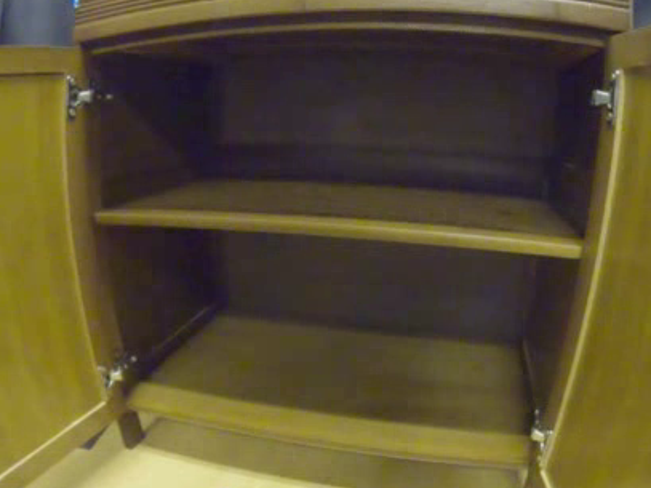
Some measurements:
Prompt: Check which of the point at (589, 18) and the point at (146, 23) is farther from the camera. Reply in plain English.
Response: Out of the point at (589, 18) and the point at (146, 23), the one further from the camera is the point at (146, 23).

Prompt: What's nearer the camera in this picture, the point at (427, 234) or the point at (607, 136)? Reply in plain English.
Response: In the depth comparison of the point at (427, 234) and the point at (607, 136), the closer one is the point at (607, 136).

Prompt: Any idea how far the point at (427, 234) is from the point at (27, 213)? Reply in plain English.
Response: The real-world distance between the point at (427, 234) and the point at (27, 213) is approximately 40.0 cm.

